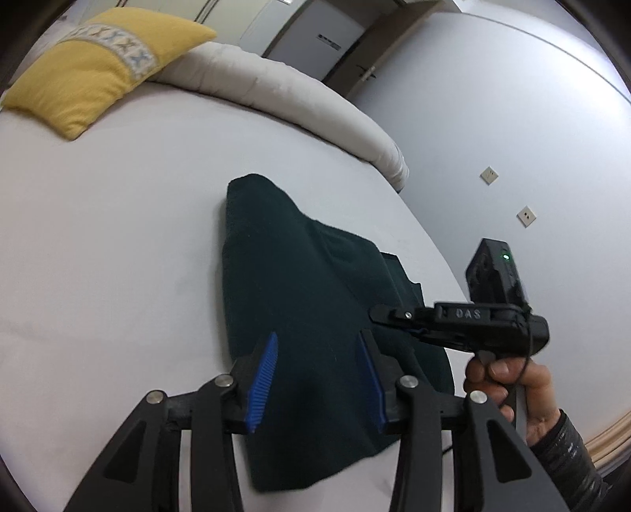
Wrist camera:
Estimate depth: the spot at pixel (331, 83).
about 1.780 meters
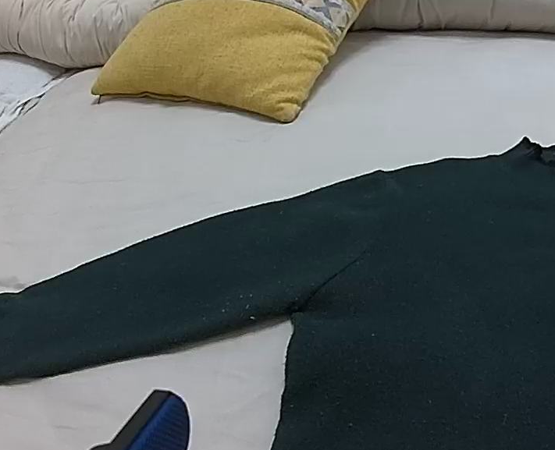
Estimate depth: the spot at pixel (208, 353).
about 0.312 meters
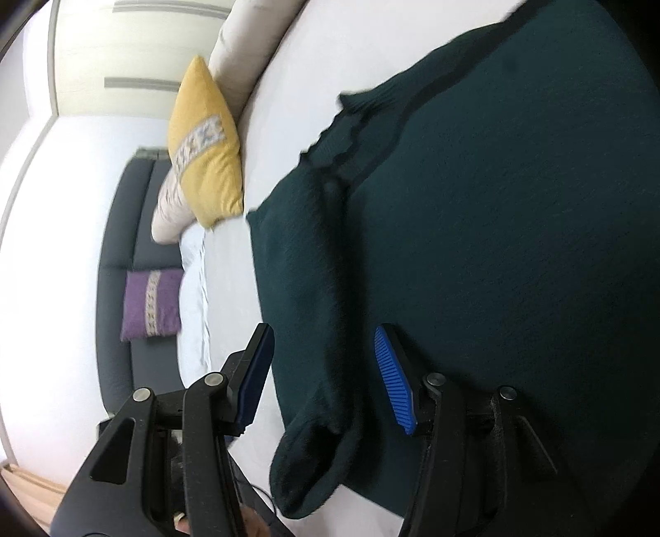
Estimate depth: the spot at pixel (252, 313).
about 0.397 meters
